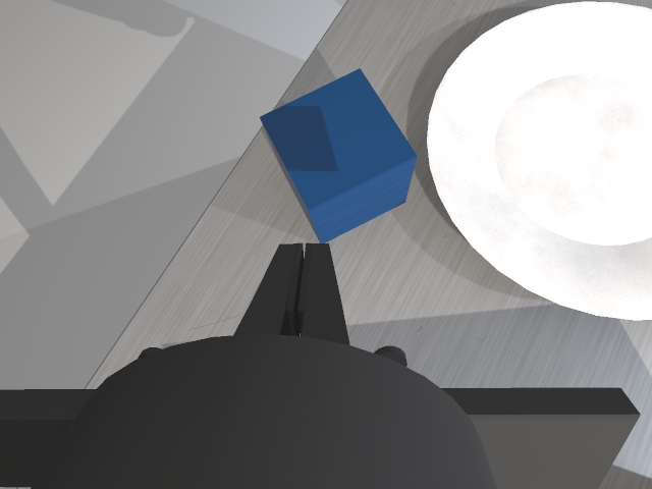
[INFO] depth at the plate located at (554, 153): 9.8 inches
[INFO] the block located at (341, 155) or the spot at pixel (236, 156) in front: The block located at (341, 155)
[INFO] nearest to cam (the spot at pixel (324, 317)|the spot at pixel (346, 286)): The spot at pixel (324, 317)
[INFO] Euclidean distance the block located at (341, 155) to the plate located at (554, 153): 5.6 inches
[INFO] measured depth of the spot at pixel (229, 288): 9.8 inches
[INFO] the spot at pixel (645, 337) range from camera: 8.6 inches
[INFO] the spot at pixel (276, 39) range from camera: 44.8 inches
